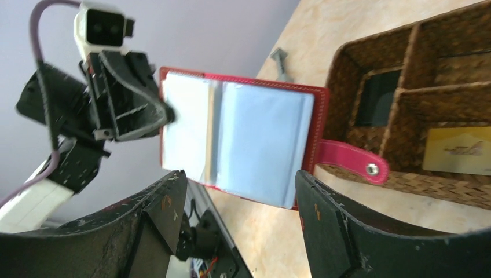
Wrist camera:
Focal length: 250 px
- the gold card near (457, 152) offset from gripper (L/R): right: 24.2 cm
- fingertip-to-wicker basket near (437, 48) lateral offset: right: 25.4 cm
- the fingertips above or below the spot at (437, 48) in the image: below
